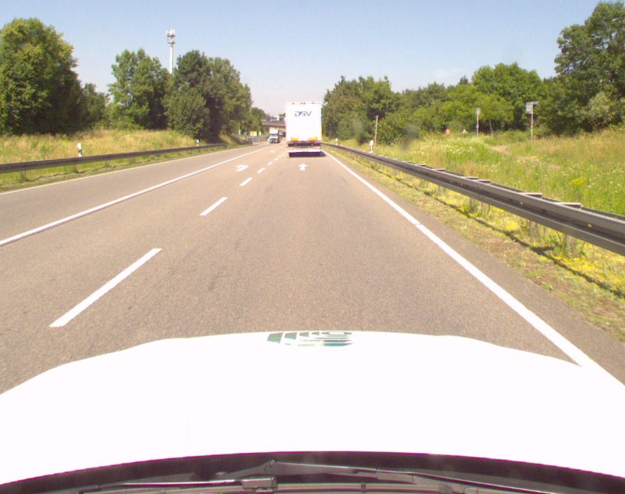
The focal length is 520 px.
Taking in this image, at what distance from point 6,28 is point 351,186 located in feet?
130

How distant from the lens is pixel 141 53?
74.9 meters

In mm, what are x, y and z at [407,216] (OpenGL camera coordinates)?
(1694, 579, -9633)

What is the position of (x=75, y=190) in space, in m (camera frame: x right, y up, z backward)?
(-6.96, 1.63, -15.16)

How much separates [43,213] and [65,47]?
43871mm

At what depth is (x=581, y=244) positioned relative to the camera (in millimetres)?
6398

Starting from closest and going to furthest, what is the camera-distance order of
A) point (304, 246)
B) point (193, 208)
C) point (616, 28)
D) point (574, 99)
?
point (304, 246), point (193, 208), point (616, 28), point (574, 99)

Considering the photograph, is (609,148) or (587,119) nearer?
(609,148)

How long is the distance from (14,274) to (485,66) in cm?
6659

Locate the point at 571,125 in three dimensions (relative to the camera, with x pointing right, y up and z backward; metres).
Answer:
(21.55, 9.99, -43.09)

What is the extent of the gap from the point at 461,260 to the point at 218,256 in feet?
9.76

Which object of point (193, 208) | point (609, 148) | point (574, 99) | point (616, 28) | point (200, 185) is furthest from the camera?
point (574, 99)

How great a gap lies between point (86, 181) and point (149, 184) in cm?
343

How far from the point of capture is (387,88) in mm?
52717

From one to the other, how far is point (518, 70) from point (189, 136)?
4130 cm

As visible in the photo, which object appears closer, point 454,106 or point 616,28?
point 616,28

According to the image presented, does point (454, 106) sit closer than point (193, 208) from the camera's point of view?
No

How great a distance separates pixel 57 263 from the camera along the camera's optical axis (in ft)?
21.3

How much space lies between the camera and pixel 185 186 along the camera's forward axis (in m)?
16.1

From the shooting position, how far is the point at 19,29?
40.5m

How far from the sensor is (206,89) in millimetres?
69239

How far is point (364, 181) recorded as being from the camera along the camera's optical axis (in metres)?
16.9

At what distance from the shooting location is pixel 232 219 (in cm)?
978
